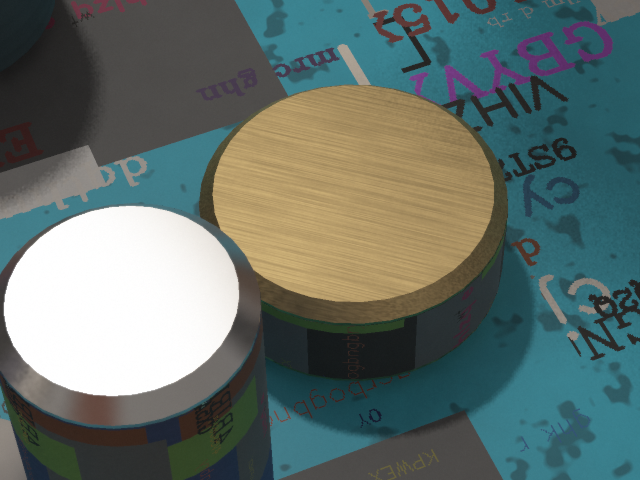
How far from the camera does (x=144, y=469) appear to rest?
33.8cm

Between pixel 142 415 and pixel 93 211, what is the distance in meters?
0.048

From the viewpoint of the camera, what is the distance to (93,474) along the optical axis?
34.1 centimetres

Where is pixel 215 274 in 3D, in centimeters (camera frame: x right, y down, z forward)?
(-2.0, 0.7, 34.2)

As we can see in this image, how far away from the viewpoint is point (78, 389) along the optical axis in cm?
32.6

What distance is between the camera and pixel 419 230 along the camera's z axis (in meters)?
0.474

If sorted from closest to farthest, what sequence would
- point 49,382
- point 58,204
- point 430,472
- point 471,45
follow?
point 49,382, point 430,472, point 58,204, point 471,45

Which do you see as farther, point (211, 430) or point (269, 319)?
point (269, 319)

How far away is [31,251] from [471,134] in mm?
181

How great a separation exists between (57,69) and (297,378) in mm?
141

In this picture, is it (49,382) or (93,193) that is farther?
(93,193)

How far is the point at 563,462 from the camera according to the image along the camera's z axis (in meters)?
0.469

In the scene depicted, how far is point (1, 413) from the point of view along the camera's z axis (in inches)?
18.96

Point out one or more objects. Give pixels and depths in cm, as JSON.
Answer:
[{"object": "can", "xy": [362, 227], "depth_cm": 47.5}]

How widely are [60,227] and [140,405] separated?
0.045 m

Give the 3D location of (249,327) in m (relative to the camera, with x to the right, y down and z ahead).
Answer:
(-0.013, 0.017, 0.337)

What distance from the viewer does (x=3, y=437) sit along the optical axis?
432 mm

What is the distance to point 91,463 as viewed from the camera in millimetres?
337
